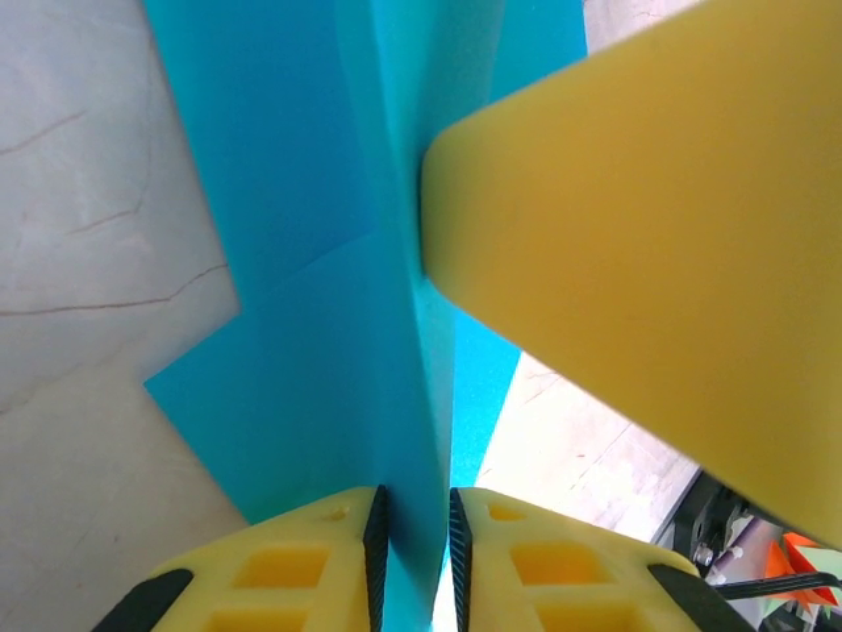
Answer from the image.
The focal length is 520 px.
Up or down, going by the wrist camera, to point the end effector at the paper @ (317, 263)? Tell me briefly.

Up.

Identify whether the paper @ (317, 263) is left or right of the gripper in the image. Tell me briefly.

Left!

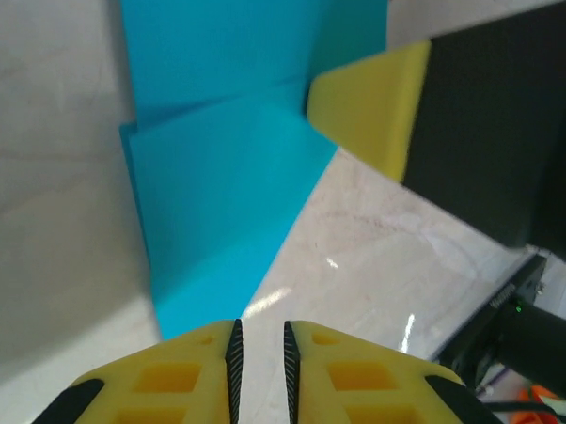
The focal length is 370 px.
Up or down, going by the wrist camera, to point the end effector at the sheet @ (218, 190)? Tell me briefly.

Up.

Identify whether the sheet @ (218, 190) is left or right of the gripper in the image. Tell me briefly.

Left!

